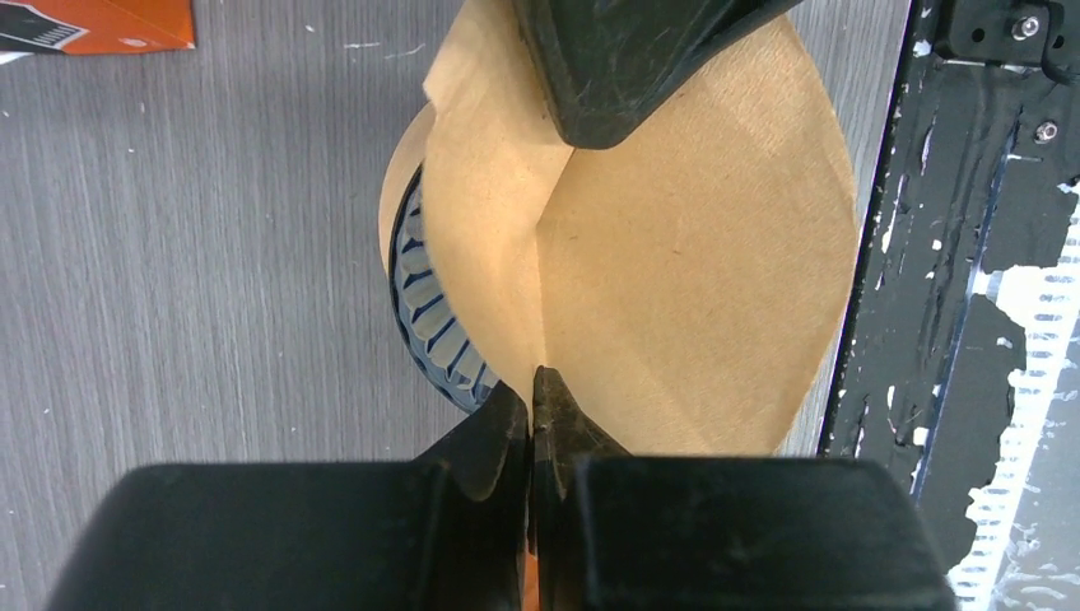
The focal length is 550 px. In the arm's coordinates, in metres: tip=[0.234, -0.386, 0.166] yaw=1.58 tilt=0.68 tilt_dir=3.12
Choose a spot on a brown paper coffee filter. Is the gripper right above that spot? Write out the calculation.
Brown paper coffee filter: at (642, 261)
Going straight down, the gripper lands at: (528, 289)
Gap right in the image ≈ 0.024 m
Gap up in the image ≈ 0.033 m
Image right, in the arm's axes = (cos(yaw), sin(yaw)) = (cos(1.58), sin(1.58)) = (-0.009, 1.000)
Image up, in the arm's axes = (-sin(yaw), cos(yaw)) = (-1.000, -0.009)
Move = gap right · image right + gap up · image up = 0.024 · (-0.009, 1.000) + 0.033 · (-1.000, -0.009) = (-0.033, 0.024) m
Goal = tip + move = (0.234, -0.386) + (-0.033, 0.024) = (0.201, -0.362) m
Length of the move = √((-0.033)² + 0.024²) = 0.041 m
Lined up (within 0.02 m)? 0.041 ≥ 0.02, so no
